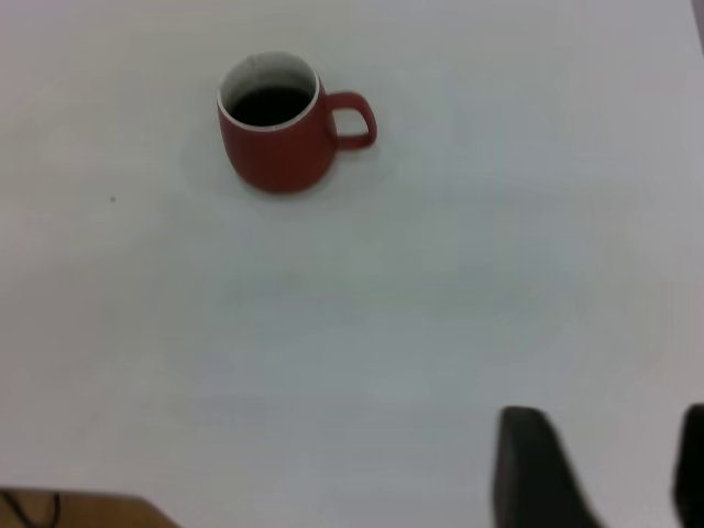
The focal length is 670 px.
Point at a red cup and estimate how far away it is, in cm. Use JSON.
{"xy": [275, 150], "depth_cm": 51.7}
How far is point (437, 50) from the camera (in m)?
0.650
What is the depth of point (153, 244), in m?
0.563
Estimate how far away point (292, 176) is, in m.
0.552
